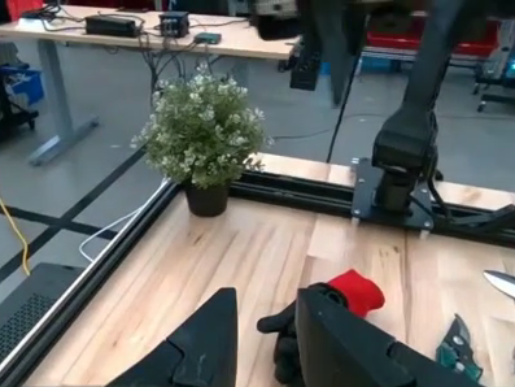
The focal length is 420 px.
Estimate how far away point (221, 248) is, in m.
0.631
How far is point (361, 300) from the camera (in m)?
0.489
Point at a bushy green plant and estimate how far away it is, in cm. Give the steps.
Location: (203, 135)
Opposite edges: (182, 182), (233, 81)
Size in pixels = √((233 − 182)² + (182 − 81)²) = 113 px
Real size ≈ 15.9 cm
Depth = focal length × real size ÷ size in pixels = 420 × 15.9 ÷ 113 = 59.1 cm
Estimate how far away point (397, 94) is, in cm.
380.0
